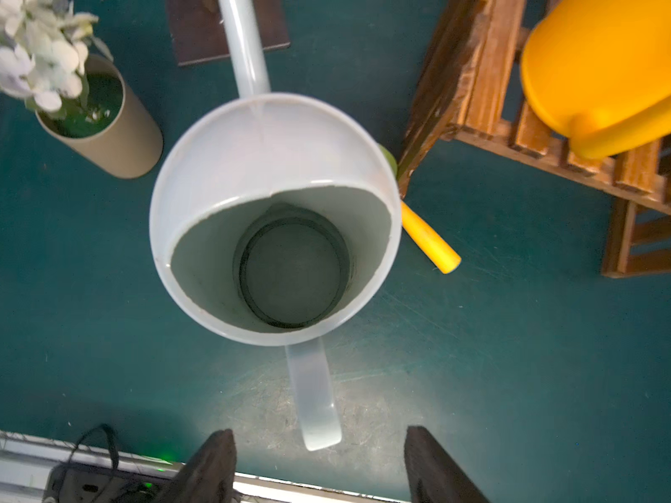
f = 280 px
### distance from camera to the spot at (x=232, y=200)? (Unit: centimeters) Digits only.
10.6

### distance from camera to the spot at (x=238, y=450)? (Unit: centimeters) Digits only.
29.6

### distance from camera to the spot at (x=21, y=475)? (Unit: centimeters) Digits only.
27.1

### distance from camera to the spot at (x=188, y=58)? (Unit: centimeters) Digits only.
34.1

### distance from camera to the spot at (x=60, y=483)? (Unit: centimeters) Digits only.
26.7

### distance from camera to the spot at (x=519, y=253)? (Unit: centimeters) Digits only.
35.6

